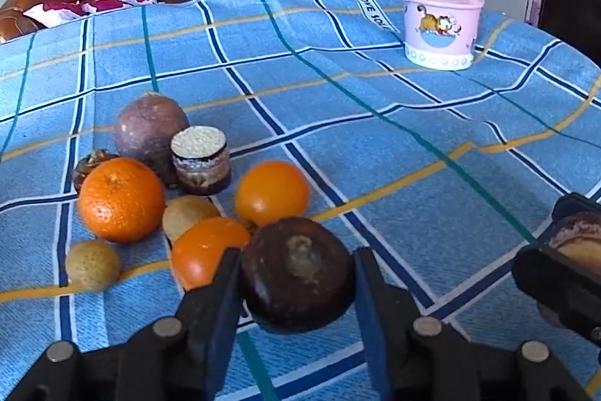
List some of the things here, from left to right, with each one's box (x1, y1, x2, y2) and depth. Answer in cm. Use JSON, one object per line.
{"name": "pink floral pillow", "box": [24, 2, 87, 28], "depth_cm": 174.5}
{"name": "small brown longan", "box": [65, 240, 121, 292], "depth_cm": 14.3}
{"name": "orange fruit", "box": [78, 157, 165, 244], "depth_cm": 16.2}
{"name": "orange fruit", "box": [171, 217, 250, 290], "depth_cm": 13.9}
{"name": "small round jar", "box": [171, 126, 231, 196], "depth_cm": 19.4}
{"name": "orange fruit", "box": [235, 160, 310, 227], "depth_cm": 17.4}

